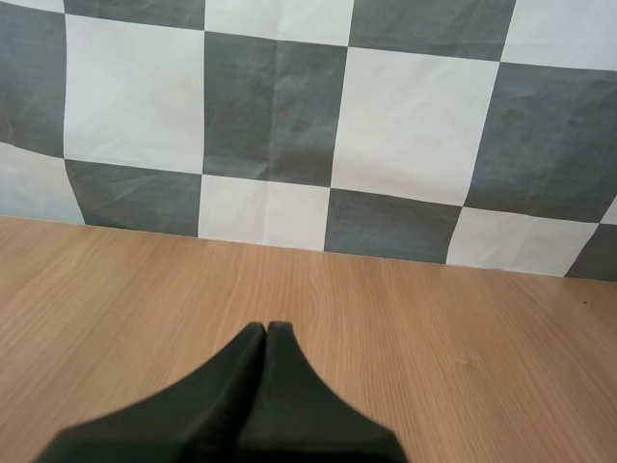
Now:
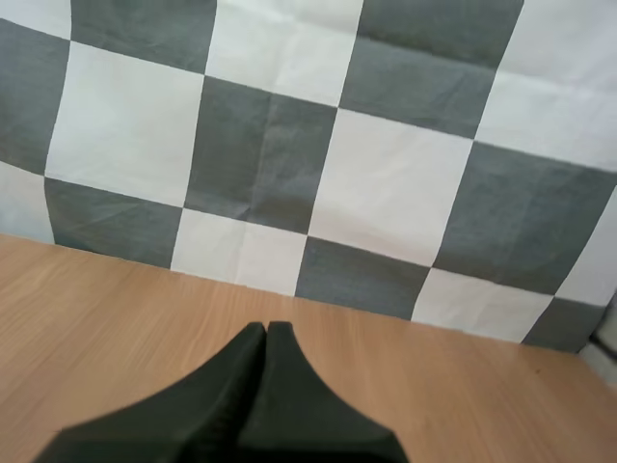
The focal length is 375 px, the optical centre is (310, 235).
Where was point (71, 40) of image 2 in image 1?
[65, 12]
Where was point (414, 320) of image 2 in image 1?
[448, 263]
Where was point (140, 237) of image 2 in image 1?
[164, 209]
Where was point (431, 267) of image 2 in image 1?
[462, 206]
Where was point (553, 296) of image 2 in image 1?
[599, 223]
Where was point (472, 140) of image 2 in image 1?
[498, 62]
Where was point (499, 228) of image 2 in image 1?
[534, 155]
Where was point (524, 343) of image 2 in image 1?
[568, 276]
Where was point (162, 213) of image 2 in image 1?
[182, 182]
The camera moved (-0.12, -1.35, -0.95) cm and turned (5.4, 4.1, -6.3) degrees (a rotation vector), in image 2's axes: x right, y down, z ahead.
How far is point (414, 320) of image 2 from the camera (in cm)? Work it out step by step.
In image 1: (448, 263)
Lens distortion: small
Without the rotation = (448, 263) rotated by (-5.4, -4.1, 6.3) degrees = (414, 311)
Parallax in y = 311 - 320 = -9 px, too small to triangulate
Estimated depth ≈ 49.0 cm
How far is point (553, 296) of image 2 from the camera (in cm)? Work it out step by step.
In image 1: (599, 223)
Lens distortion: small
Without the rotation = (599, 223) rotated by (-5.4, -4.1, 6.3) degrees = (557, 287)
Parallax in y = 287 - 296 = -9 px, too small to triangulate
Estimated depth ≈ 46.5 cm
